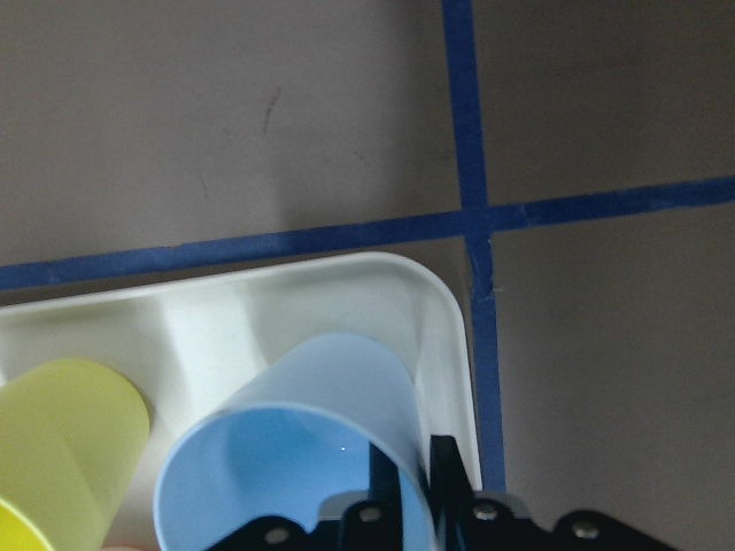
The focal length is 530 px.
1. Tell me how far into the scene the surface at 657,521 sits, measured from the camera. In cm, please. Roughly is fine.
The surface at 657,521 sits about 25 centimetres away.
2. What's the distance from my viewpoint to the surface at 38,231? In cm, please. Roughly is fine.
It's roughly 21 centimetres from the lens.
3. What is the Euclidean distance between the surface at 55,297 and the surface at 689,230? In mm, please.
About 251 millimetres.
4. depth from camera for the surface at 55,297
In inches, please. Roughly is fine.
It's about 9 inches away.
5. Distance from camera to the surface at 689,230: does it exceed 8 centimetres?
Yes
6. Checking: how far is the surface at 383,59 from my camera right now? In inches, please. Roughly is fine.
About 7 inches.
